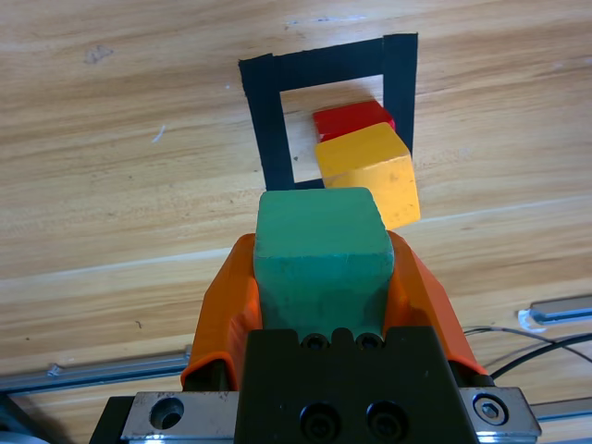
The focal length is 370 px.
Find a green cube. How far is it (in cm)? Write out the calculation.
Pixel: (320, 259)
Opposite edges: (253, 266), (394, 261)
Span in the image = √((394 - 253)² + (266 - 261)²) = 141 px
True span ≈ 4.2 cm
Depth = focal length · true span / span in the image = 370 · 4.2 / 141 = 11.0 cm
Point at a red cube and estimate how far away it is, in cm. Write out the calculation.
Pixel: (352, 119)
Opposite edges: (315, 126), (389, 114)
Span in the image = √((389 - 315)² + (126 - 114)²) = 75 px
True span ≈ 4.1 cm
Depth = focal length · true span / span in the image = 370 · 4.1 / 75 = 20.2 cm
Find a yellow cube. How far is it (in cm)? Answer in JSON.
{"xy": [367, 174], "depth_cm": 16.3}
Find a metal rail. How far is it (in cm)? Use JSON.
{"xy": [103, 369], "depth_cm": 34.5}
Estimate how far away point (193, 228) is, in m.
0.270
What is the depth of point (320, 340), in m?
0.085
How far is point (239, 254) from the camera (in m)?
0.121
